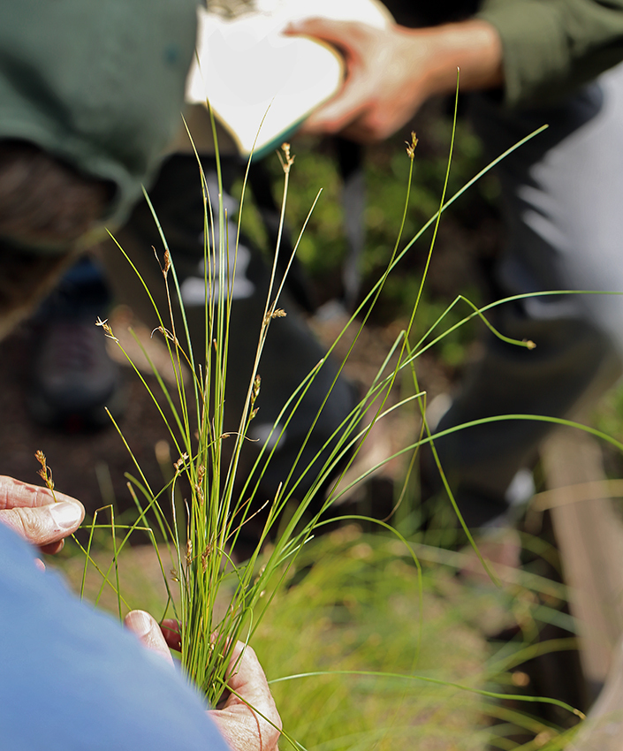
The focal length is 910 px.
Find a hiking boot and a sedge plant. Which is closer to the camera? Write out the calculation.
Hiking boot: pixel (72, 356), depth ≈ 125.8 cm
Sedge plant: pixel (214, 464), depth ≈ 50.0 cm
Compare the depths: 50.0 < 125.8
Closer: sedge plant
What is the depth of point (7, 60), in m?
0.66
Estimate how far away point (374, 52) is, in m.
0.80
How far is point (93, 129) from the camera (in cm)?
70.1
